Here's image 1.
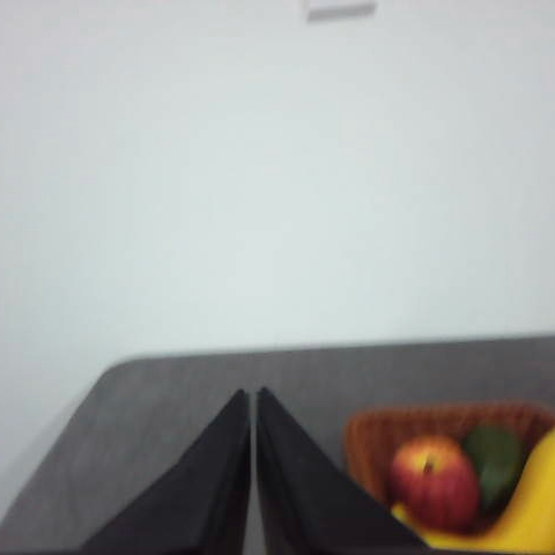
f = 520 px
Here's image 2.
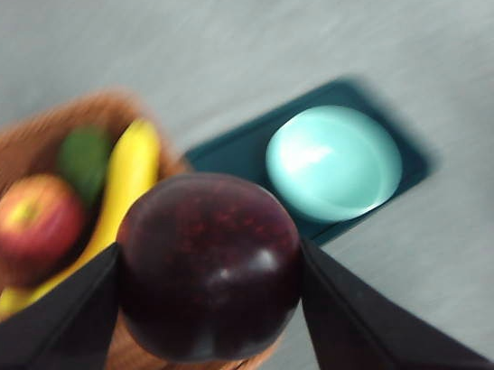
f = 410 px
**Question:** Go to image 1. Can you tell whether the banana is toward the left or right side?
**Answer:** right

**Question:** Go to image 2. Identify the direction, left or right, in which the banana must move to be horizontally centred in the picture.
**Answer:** right

